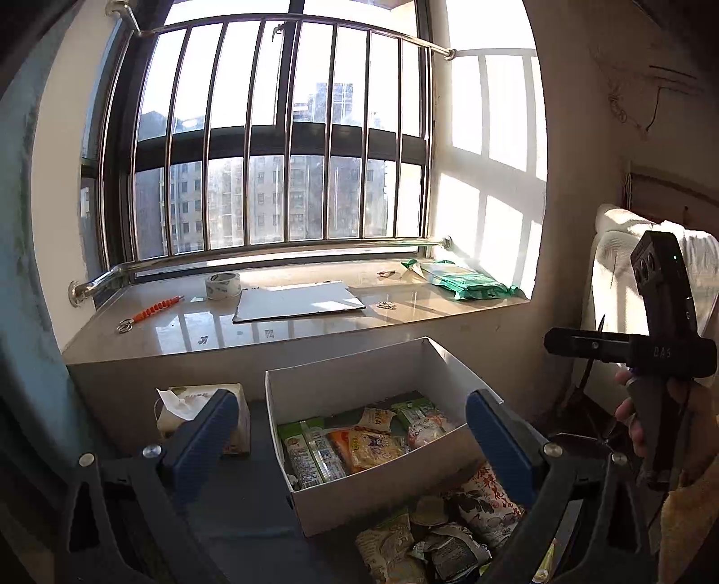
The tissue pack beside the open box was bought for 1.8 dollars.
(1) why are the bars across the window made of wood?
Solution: They aren't wood, they're shiny metal bars.
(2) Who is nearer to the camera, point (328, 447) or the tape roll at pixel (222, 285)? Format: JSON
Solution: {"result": "point (328, 447)"}
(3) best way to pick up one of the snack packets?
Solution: Pinch an edge gently, don't crush it.
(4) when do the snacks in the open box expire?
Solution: Can't tell, no expiry date is readable in the photo.
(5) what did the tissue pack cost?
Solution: It cost 1.8 dollars.
